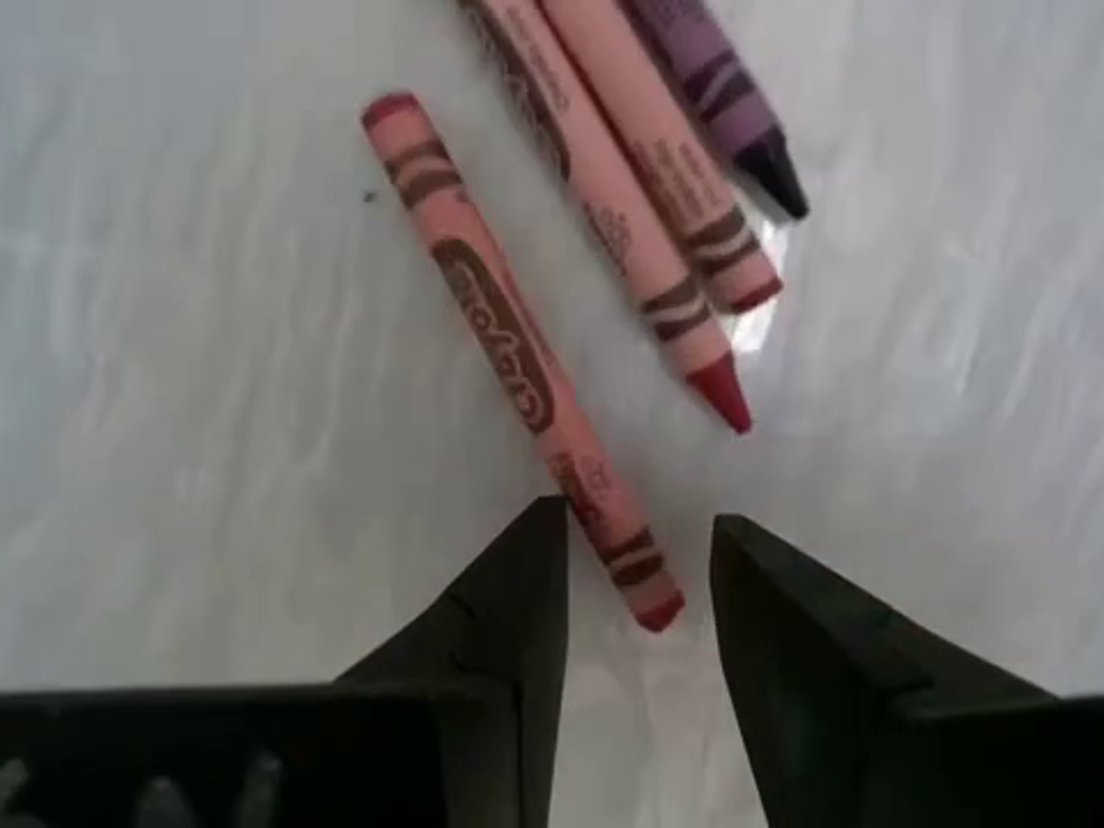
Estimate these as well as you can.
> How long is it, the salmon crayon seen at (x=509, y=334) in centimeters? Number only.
8.5
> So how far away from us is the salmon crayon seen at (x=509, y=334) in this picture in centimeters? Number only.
10.3
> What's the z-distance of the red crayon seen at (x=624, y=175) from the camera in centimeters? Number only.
10.0
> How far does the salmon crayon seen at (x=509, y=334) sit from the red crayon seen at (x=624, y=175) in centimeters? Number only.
2.6
